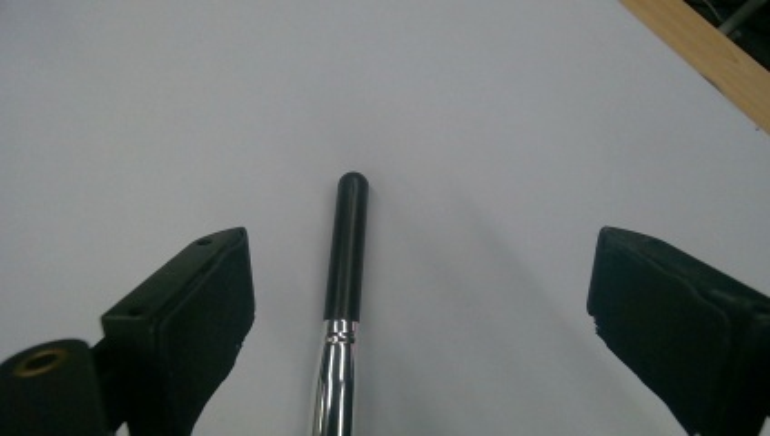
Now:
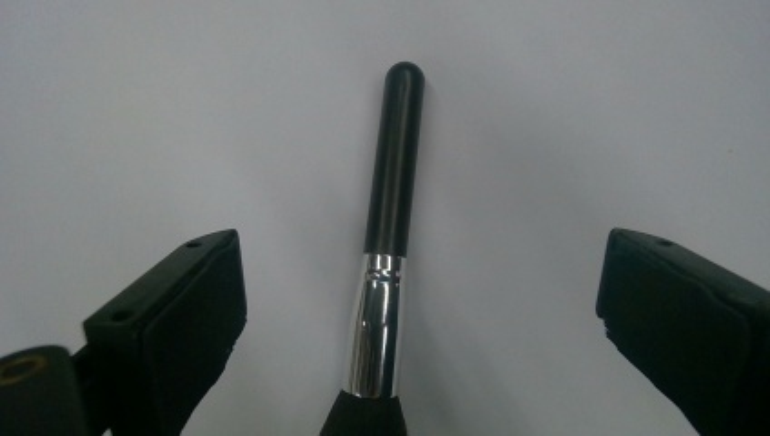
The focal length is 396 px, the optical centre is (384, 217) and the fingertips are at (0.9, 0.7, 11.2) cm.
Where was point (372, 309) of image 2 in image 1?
[331, 368]
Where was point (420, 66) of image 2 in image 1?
[365, 175]
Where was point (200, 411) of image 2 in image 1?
out of view
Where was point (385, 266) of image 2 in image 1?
[341, 328]
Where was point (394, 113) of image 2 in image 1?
[346, 209]
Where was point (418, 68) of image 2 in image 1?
[363, 176]
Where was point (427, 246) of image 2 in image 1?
[376, 315]
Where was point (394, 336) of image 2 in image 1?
[351, 390]
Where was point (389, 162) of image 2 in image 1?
[343, 246]
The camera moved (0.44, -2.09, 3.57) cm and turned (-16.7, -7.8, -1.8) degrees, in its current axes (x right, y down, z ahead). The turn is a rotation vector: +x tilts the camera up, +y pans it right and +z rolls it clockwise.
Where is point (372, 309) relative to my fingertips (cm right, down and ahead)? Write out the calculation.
Same point in image 1: (331, 368)
Lens distortion: small
Without the rotation = (331, 368) rotated by (16.7, 7.8, 1.8) degrees = (385, 244)
Shift in y = 244 − 309 = -65 px
Pixels from centre = 244 − 217 = 27 px
Depth = (focal length × move down − pixels from centre × move ahead) / shift = (396 × (-2.09) − 27 × 3.57) / (-65) = (-827.64 − 96.39) / (-65) = -924.03 / (-65) = 14.2 cm
Right of the camera = (x − centre x) × depth / focal length = (372 − 384) × 14.2 / 396 = -0.4 cm
Down from the camera = (y − centre y) × depth / focal length = (309 − 217) × 14.2 / 396 = 3.3 cm
From the fingertips = (right, down, depth) − fingertips = (-0.4, 3.3, 14.2) − (0.9, 0.7, 11.2) = (-1.3, 2.6, 3.0) cm
If I closed now, would that point be between the fingertips? no
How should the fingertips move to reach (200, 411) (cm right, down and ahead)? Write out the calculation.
Same point in image 1: out of view, so can't triangulate
Depth ≈ 15.4 cm
Right of the camera = (x − centre x) × depth / focal length = (200 − 384) × 15.4 / 396 = -7.2 cm
Down from the camera = (y − centre y) × depth / focal length = (411 − 217) × 15.4 / 396 = 7.5 cm
From the fingertips = (right, down, depth) − fingertips = (-7.2, 7.5, 15.4) − (0.9, 0.7, 11.2) = (-8.1, 6.8, 4.2) cm
If I closed now, would that point be between the fingertips? no
